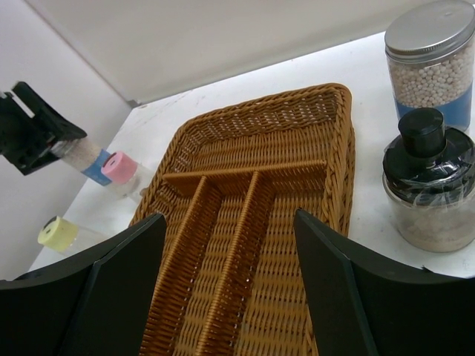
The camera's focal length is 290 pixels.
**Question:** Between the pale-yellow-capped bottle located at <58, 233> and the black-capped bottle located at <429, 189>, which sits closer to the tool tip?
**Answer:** The black-capped bottle

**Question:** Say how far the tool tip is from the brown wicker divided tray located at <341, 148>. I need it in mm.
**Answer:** 190 mm

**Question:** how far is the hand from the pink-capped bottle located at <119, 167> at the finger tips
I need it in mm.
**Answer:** 351 mm

